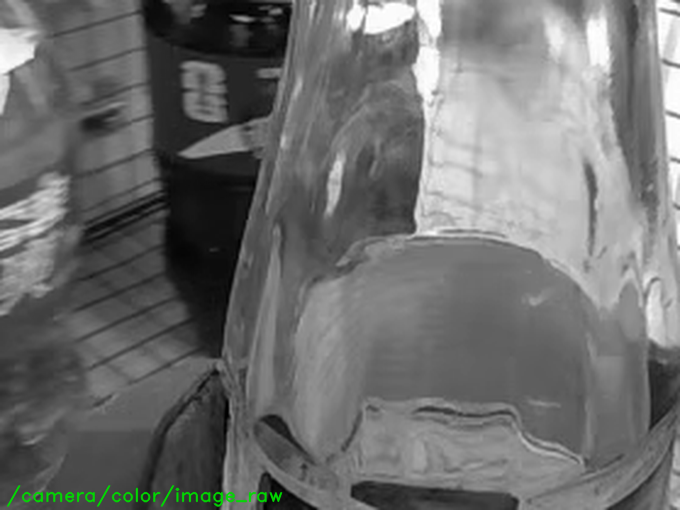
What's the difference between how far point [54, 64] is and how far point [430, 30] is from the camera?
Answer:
about 4.5 inches
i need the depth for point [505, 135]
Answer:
about 3.3 inches
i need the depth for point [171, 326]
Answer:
about 12.1 inches
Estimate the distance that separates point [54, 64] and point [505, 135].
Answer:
about 5.4 inches
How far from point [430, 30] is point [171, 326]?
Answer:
about 9.3 inches
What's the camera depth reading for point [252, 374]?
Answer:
about 3.5 inches
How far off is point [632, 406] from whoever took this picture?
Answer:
about 3.3 inches
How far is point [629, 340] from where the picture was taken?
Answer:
about 3.3 inches
